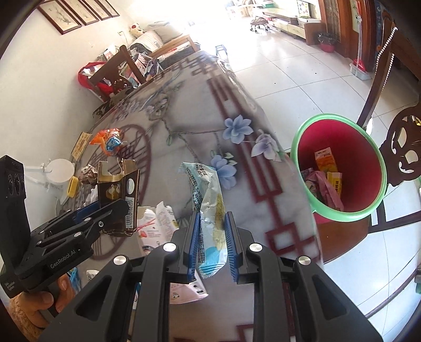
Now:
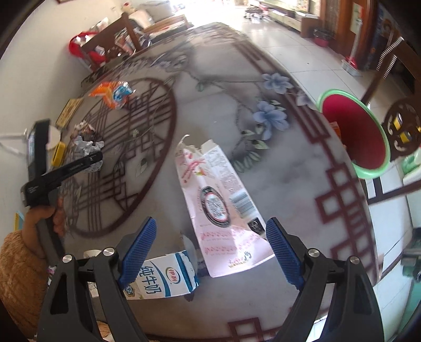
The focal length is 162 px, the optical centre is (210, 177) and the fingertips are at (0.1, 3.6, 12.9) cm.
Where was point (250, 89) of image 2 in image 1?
[209, 142]
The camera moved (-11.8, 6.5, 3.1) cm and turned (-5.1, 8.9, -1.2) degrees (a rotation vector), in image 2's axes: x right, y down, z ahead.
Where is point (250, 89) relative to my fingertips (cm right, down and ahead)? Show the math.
Match in image 1: (209, 142)
Lens distortion: too large to triangulate
Depth by eye ≈ 25.4 cm
Right of the camera ≈ 7.1 cm
Down from the camera ≈ -15.7 cm
Offset = (right, down, depth) − fingertips = (7.1, -15.7, 25.4) − (0.1, 3.6, 12.9) = (7.0, -19.3, 12.5) cm
Would the fingertips close on that exact spot? no
